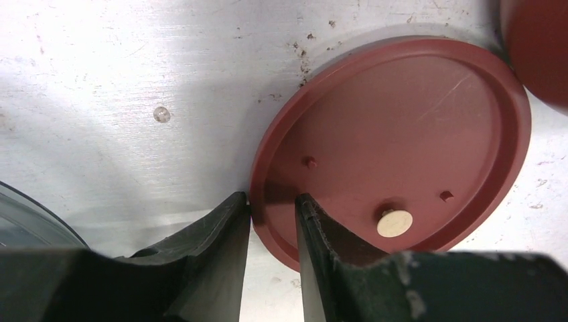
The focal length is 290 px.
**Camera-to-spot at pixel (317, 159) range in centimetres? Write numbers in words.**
Fourteen centimetres

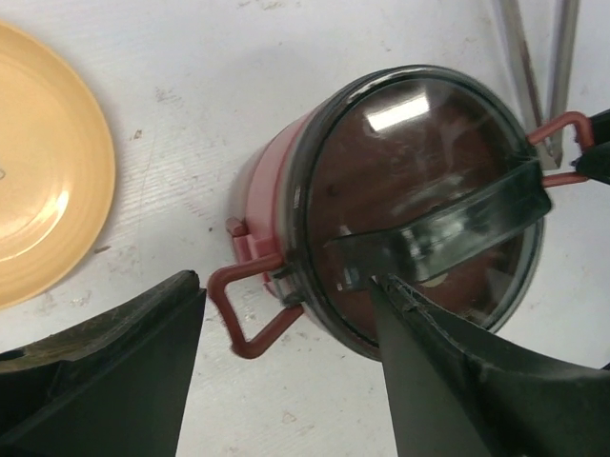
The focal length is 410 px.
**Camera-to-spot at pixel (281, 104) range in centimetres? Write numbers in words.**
Thirty-six centimetres

